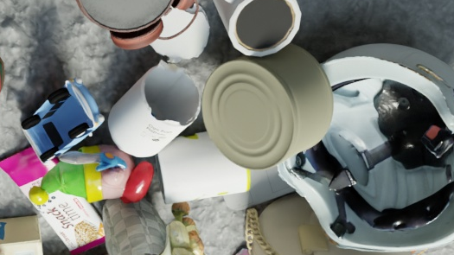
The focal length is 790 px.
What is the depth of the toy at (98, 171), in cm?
94.5
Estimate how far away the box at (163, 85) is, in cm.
89.4
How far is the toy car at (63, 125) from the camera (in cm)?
88.0
